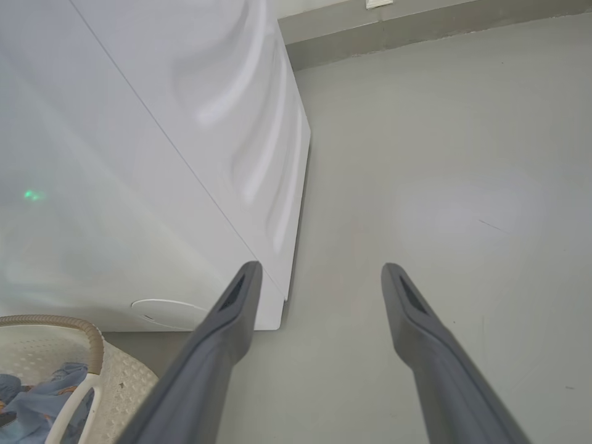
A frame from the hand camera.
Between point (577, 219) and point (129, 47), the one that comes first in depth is point (129, 47).
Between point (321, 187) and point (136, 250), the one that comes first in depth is point (136, 250).
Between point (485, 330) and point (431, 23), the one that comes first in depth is point (485, 330).
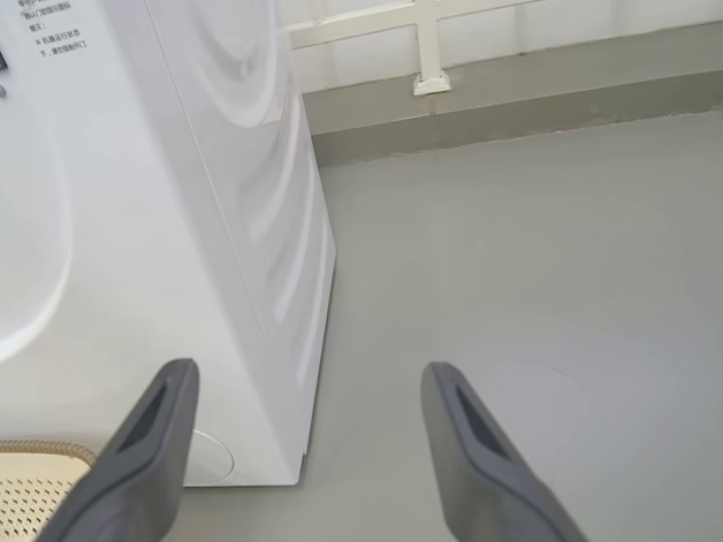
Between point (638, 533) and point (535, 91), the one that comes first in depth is point (638, 533).
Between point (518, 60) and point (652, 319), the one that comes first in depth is point (652, 319).
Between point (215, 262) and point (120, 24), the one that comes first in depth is point (120, 24).
